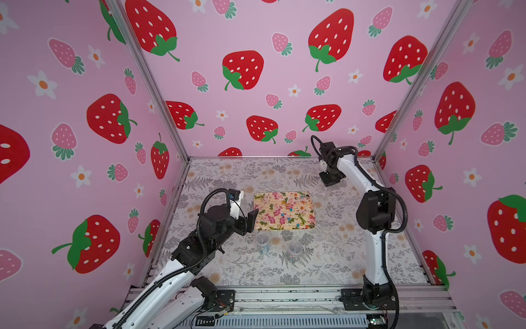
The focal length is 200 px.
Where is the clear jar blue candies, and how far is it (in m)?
(263, 243), 0.794 m
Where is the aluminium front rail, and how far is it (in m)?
(255, 308), 0.746 m
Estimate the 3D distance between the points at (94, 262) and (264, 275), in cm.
57.6
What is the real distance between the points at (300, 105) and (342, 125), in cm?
26.9
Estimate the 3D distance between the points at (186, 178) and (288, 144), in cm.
62.3
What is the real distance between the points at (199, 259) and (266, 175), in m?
0.71
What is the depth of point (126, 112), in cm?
77.0
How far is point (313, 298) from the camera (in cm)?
77.0
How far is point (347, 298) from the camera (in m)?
0.75
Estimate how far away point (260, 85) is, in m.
0.94
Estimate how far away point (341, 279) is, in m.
0.81
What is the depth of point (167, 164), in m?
1.07
